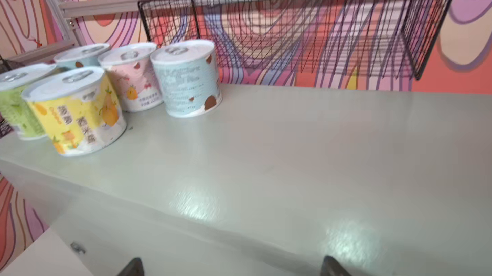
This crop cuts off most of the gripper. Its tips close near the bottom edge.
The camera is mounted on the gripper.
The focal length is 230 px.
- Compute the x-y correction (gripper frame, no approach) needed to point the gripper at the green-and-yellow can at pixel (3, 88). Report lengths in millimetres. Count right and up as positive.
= (-237, 24)
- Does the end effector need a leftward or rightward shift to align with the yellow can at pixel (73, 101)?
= left
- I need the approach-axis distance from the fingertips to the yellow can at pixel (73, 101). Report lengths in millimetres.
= 142
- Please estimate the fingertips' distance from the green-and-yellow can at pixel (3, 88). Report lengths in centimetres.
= 30
